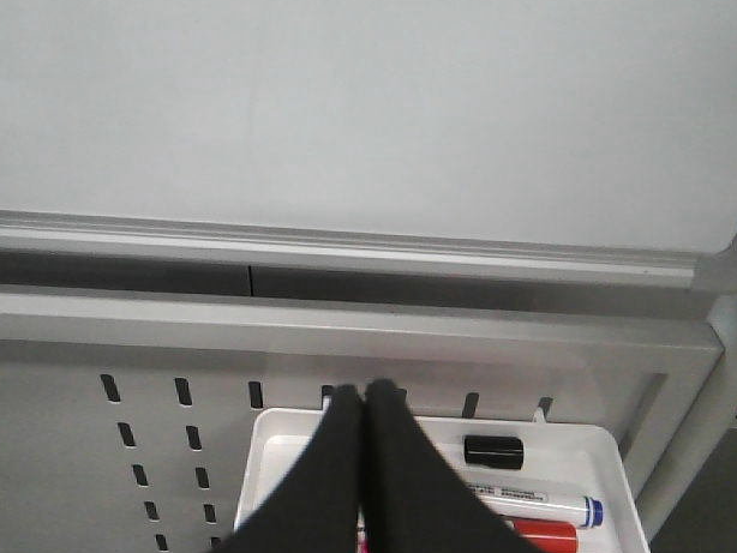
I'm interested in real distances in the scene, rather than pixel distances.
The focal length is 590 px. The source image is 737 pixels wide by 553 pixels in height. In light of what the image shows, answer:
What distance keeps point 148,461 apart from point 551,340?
27.9 centimetres

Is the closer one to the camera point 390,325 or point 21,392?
point 390,325

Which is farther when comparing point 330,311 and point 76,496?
point 76,496

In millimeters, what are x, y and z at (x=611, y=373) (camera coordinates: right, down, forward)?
(140, 56, 342)

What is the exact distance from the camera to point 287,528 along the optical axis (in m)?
0.07

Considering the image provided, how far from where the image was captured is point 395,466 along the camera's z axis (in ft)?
0.27

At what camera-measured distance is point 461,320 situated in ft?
1.06

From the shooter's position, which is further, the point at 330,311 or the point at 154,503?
the point at 154,503

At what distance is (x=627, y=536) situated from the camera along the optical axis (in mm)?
344

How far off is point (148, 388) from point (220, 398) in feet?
0.14

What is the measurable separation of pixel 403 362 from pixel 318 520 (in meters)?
0.27

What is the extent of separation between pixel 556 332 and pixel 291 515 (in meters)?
0.28

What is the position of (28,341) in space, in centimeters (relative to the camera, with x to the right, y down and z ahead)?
(-18.7, 3.6, 32.8)

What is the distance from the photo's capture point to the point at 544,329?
323 millimetres

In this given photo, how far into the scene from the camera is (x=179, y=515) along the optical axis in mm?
447

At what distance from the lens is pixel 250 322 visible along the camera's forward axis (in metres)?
0.31

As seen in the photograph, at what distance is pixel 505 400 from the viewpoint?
36.2cm

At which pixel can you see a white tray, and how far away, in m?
(282, 452), 0.376 m
